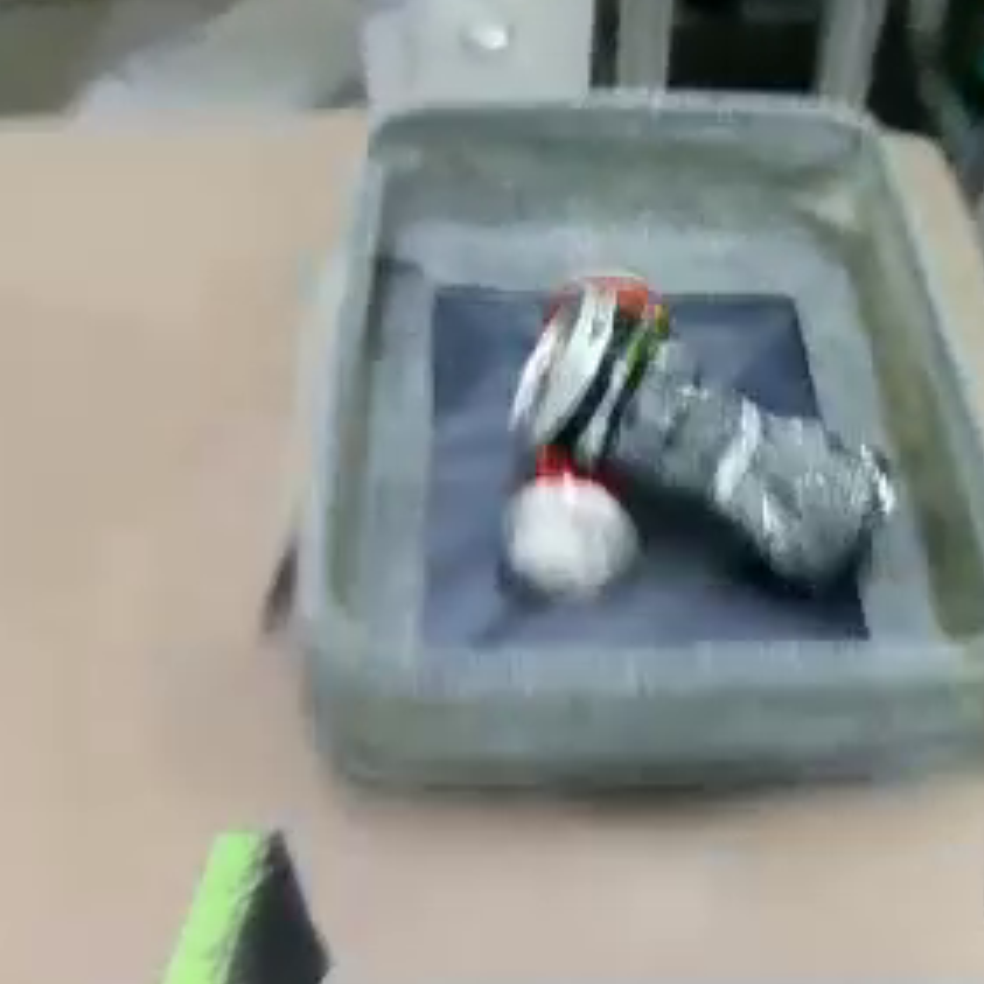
How wide is the red can at (x=565, y=541) where the fingers would close on it? No need to be exact. Answer in a sentence.
The red can at (x=565, y=541) is roughly 4 cm across.
Camera-wise, the basket or the red can at (x=565, y=541), which is closer? Answer in a sentence.
For the basket versus the red can at (x=565, y=541), closer to the camera is the basket.
Let me check the distance from the red can at (x=565, y=541) to the dark can at (x=765, y=470). No need to be exact. Answer in a sentence.
distance from the red can at (x=565, y=541) to the dark can at (x=765, y=470) is roughly 7 cm
